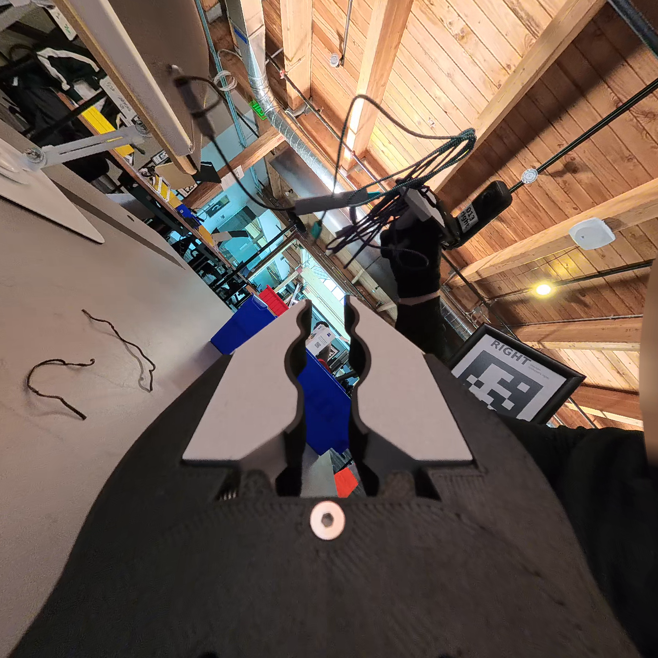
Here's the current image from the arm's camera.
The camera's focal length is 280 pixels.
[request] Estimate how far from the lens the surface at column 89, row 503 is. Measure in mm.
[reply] It's roughly 118 mm from the lens.
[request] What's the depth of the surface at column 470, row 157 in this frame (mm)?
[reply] The camera is 3008 mm from the surface at column 470, row 157.
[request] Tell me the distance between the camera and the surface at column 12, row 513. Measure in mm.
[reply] It's roughly 96 mm from the lens.
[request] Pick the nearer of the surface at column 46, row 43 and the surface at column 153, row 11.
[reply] It's the surface at column 153, row 11.
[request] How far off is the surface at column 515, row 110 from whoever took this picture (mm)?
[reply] The surface at column 515, row 110 sits about 2378 mm away.
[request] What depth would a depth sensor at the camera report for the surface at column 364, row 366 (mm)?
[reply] 94 mm from the camera.
